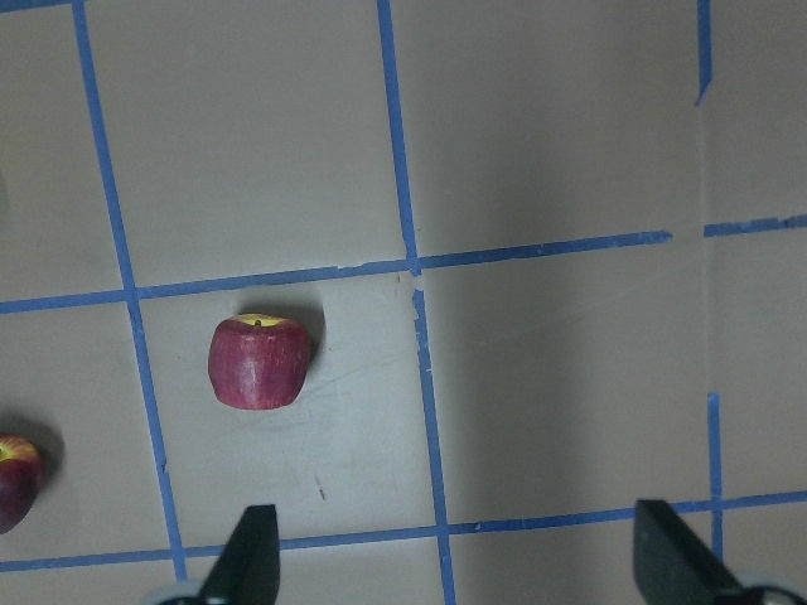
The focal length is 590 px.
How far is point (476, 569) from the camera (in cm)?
54.1
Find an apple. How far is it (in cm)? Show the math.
Location: (259, 358)
Opposite edges: (208, 361), (309, 361)
Span in the image = 309 - 208 = 101 px
True span ~ 7.7 cm
Distance from the camera = focal length * true span / span in the image = 590 * 7.7 / 101 = 45.0 cm
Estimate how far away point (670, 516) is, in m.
0.130
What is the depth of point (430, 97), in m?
0.463
